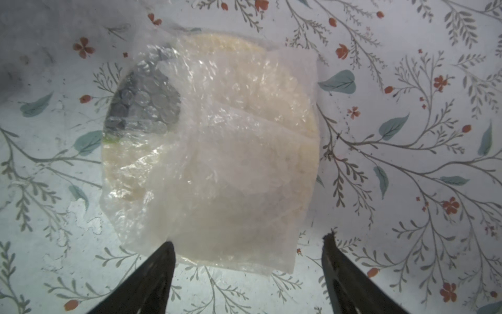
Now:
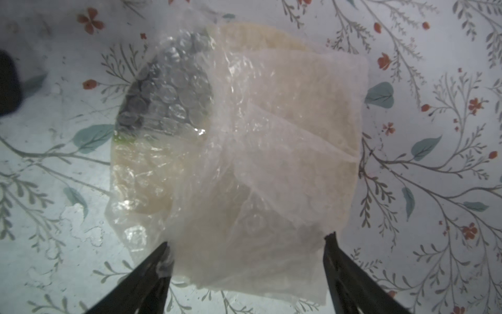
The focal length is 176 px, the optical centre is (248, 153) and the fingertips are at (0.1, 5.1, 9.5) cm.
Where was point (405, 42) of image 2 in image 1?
[361, 31]
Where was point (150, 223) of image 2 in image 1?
[133, 207]
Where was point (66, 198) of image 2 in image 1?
[71, 195]
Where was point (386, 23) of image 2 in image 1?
[340, 17]
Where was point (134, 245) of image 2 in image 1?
[122, 228]
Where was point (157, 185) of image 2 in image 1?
[139, 176]
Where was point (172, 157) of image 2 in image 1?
[149, 151]
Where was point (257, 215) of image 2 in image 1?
[225, 195]
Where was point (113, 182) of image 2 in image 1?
[104, 175]
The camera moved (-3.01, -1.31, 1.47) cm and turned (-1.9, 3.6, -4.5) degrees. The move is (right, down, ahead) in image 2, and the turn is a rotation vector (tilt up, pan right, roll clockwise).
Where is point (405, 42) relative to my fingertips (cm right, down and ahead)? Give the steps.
In image 1: (361, 31)
Lens distortion: small
Without the rotation = (361, 31) rotated by (1.9, -3.6, 4.5) degrees = (357, 36)
Disparity in x = 357 - 405 = -48 px
Pixels from centre = 357 - 248 = 109 px
Depth = (focal length * move right - pixels from centre * move ahead) / disparity = (176 * (-3.01) - 109 * 1.47) / (-48) = (-529.76 - 160.23) / (-48) = -689.99 / (-48) = 14.4 cm
Right of the camera ≈ 12.9 cm
Down from the camera ≈ -8.6 cm
From the fingertips = (right, down, depth) - fingertips = (12.9, -8.6, 14.4) - (0.1, 5.1, 9.5) = (12.8, -13.7, 4.9) cm
Would closing now pinch that exact spot? no
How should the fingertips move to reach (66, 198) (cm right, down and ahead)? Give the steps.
In image 1: (71, 195)
Lens distortion: small
Without the rotation = (71, 195) rotated by (1.9, -3.6, 4.5) degrees = (46, 176)
Disparity in y = 176 - 198 = -22 px
Pixels from centre = 176 - 153 = 23 px
Depth = (focal length * move down - pixels from centre * move ahead) / disparity = (176 * (-1.31) - 23 * 1.47) / (-22) = (-230.56 - 33.81) / (-22) = -264.37 / (-22) = 12.0 cm
Right of the camera ≈ -12.5 cm
Down from the camera ≈ 2.9 cm
From the fingertips = (right, down, depth) - fingertips = (-12.5, 2.9, 12.0) - (0.1, 5.1, 9.5) = (-12.6, -2.2, 2.5) cm
Would closing now pinch that exact spot? no
